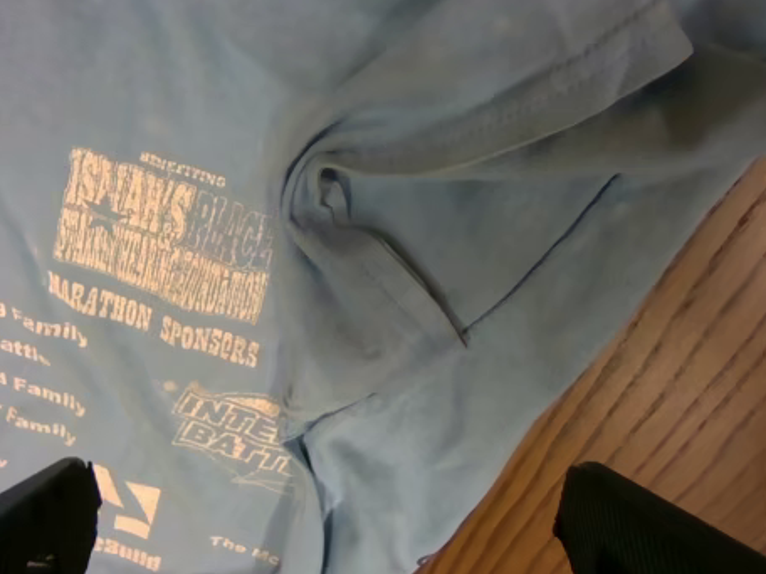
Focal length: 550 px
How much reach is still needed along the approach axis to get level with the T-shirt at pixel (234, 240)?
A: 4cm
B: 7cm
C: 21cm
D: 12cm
D: 12cm
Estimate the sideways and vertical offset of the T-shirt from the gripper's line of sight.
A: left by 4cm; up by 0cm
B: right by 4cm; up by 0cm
A: left by 4cm; up by 0cm
